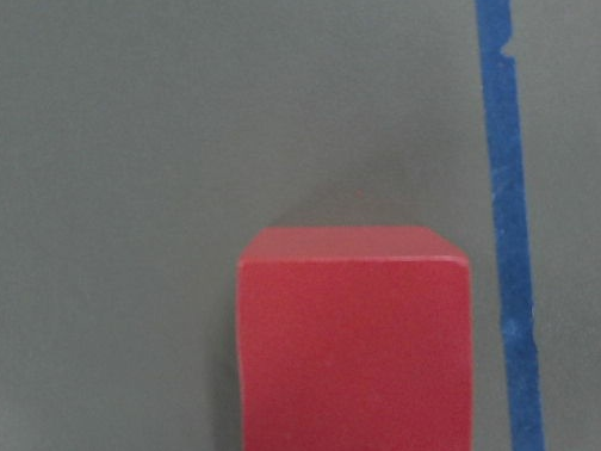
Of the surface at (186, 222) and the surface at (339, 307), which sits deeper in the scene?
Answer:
surface at (186, 222)
